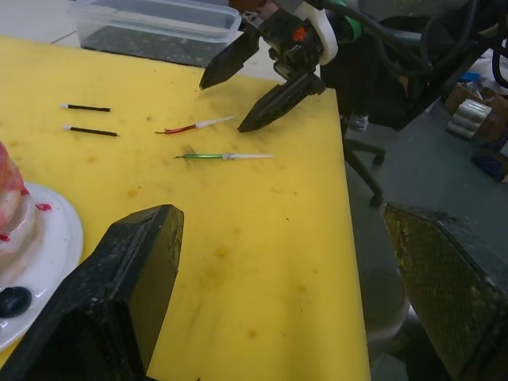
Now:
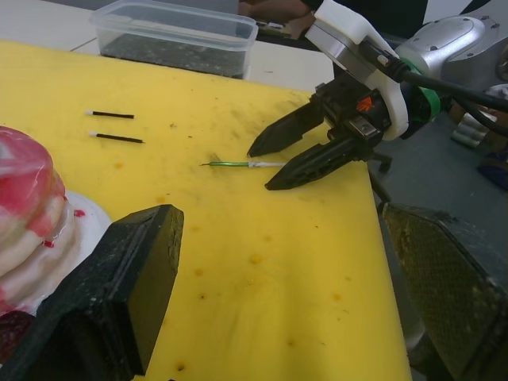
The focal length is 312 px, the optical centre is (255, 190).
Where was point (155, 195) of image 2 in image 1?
[126, 189]
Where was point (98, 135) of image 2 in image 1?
[71, 128]
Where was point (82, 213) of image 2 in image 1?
[49, 207]
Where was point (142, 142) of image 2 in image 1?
[117, 135]
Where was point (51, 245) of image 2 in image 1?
[7, 239]
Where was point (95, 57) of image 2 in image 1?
[75, 50]
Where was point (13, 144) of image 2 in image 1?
out of view
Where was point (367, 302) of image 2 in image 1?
[333, 293]
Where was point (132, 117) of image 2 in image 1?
[109, 110]
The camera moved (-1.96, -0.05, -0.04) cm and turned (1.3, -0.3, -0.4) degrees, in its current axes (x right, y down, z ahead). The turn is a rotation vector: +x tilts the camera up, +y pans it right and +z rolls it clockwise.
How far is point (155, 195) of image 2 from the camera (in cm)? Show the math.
Same point in image 1: (126, 189)
Lens distortion: small
Corrected for the turn = (126, 189) rotated by (-1.3, 0.3, 0.4) degrees = (128, 195)
Shift in x = 128 - 155 = -27 px
Pixels from centre = 128 - 255 = -127 px
Depth = (focal length * move right - pixels from centre * move ahead) / shift = (312 * (-1.96) - (-127) * (-0.04)) / (-27) = (-611.52 - 5.08) / (-27) = -616.6 / (-27) = 22.8 cm
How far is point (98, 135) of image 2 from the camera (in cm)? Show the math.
Same point in image 1: (71, 128)
Lens distortion: small
Corrected for the turn = (71, 128) rotated by (-1.3, 0.3, 0.4) degrees = (74, 134)
Shift in x = 74 - 98 = -24 px
Pixels from centre = 74 - 255 = -181 px
Depth = (focal length * move right - pixels from centre * move ahead) / shift = (312 * (-1.96) - (-181) * (-0.04)) / (-24) = (-611.52 - 7.24) / (-24) = -618.76 / (-24) = 25.8 cm
